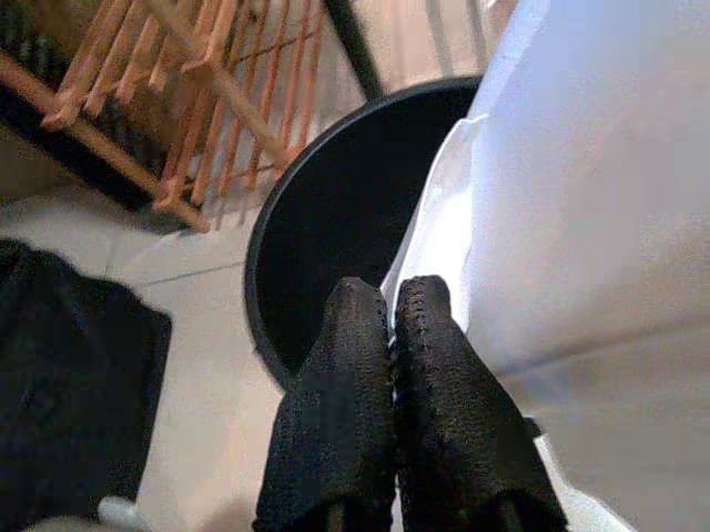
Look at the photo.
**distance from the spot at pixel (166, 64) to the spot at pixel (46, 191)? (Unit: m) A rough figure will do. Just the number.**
0.67

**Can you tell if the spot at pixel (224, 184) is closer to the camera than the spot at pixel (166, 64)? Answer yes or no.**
No.

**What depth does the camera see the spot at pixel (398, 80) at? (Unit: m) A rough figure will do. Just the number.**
0.69

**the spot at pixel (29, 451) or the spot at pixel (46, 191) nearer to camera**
spot at pixel (29, 451)

